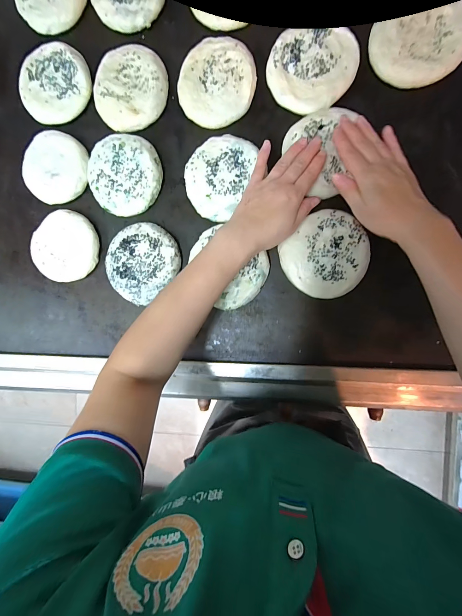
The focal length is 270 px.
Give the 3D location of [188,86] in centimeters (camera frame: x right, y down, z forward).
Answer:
(-6.4, -33.4, 41.4)

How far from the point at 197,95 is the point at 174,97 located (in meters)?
0.045

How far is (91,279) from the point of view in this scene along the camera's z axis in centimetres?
46.2

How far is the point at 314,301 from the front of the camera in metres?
0.411

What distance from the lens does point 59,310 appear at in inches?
18.72

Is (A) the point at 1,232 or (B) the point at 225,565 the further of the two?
(A) the point at 1,232

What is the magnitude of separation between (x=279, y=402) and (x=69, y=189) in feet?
1.945

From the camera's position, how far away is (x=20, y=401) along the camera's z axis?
66.10 inches

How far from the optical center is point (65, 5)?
43.8 centimetres

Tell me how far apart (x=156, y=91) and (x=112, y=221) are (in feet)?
0.680

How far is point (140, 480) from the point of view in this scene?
245mm

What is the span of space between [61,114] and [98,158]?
0.364 ft

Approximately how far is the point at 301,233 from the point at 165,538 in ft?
1.206

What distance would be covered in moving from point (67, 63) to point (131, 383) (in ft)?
1.696

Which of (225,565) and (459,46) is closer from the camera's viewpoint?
(225,565)

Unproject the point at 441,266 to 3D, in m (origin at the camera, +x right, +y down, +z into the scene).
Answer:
(0.231, -0.045, 0.302)

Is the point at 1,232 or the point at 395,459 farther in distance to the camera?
the point at 395,459

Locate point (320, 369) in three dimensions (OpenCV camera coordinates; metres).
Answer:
(0.136, 0.093, 0.416)

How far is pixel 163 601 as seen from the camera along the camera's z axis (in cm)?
15.7

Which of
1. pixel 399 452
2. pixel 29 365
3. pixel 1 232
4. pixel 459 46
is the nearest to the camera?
pixel 459 46

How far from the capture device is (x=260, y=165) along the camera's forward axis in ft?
1.203

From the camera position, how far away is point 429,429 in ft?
4.017

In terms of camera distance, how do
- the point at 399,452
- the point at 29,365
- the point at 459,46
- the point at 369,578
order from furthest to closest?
the point at 399,452 > the point at 29,365 > the point at 459,46 > the point at 369,578
